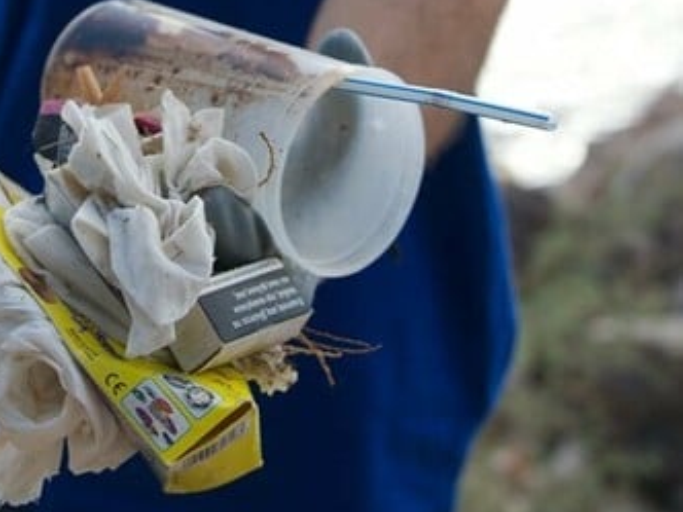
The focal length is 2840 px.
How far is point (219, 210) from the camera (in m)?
1.073
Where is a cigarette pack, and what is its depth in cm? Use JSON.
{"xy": [241, 315], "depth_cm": 104.7}
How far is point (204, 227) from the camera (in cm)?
104.7
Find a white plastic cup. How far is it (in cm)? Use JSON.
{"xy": [268, 116], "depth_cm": 111.4}
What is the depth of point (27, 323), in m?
1.033
